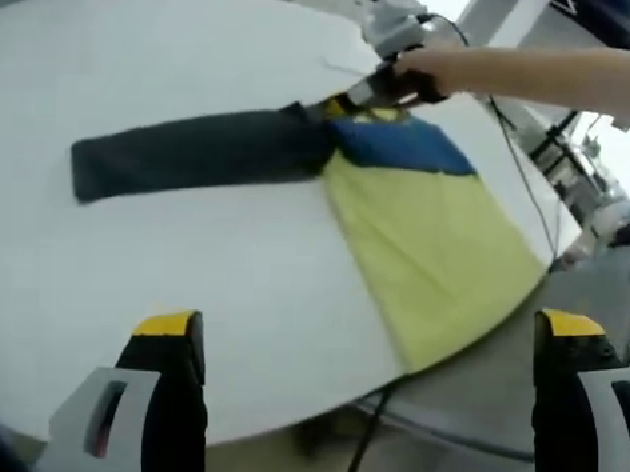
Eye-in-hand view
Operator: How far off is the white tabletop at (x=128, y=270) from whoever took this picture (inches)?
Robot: 7.8 in from the camera.
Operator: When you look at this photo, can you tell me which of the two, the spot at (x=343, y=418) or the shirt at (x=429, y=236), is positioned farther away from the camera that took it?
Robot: the shirt at (x=429, y=236)
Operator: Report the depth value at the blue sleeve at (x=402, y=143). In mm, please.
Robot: About 445 mm.
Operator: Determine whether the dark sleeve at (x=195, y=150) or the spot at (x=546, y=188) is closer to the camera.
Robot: The nearer one is the dark sleeve at (x=195, y=150).
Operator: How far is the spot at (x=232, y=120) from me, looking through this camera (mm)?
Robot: The depth is 333 mm.
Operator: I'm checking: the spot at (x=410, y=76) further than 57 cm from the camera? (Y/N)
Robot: N
